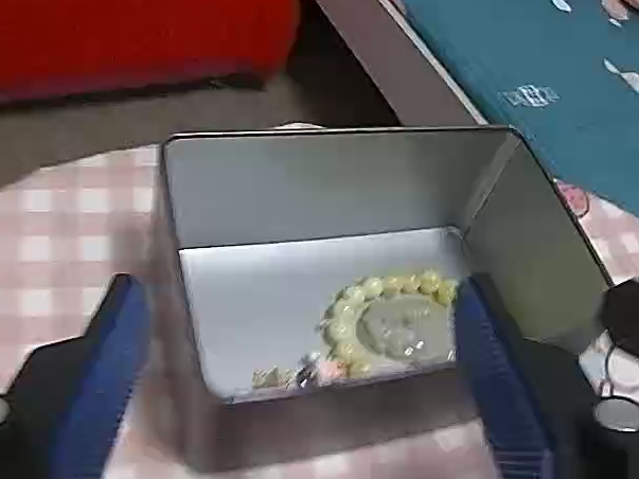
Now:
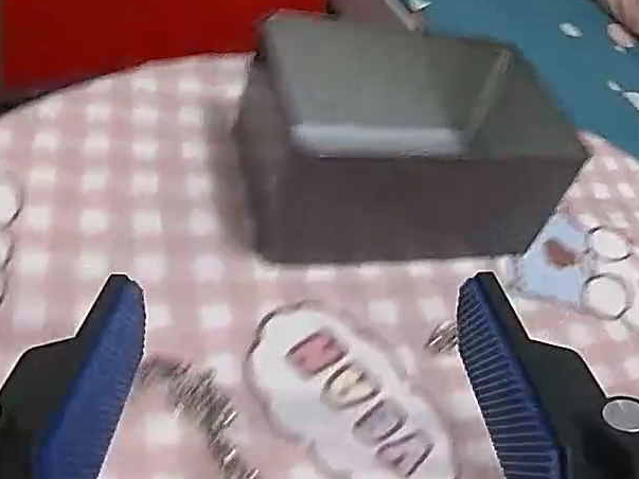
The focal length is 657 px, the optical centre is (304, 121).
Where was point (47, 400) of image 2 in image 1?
on the gripper
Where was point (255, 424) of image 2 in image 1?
out of view
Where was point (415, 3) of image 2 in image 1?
out of view
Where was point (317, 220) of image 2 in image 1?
[250, 443]
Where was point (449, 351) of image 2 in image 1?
out of view
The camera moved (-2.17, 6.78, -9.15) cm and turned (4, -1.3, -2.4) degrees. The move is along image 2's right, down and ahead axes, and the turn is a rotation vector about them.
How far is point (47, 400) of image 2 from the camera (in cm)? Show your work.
Match in image 1: it moves with the camera, so can't triangulate
Depth ≈ 7.9 cm
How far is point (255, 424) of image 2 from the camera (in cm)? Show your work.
Match in image 1: out of view, so can't triangulate
Depth ≈ 22.0 cm
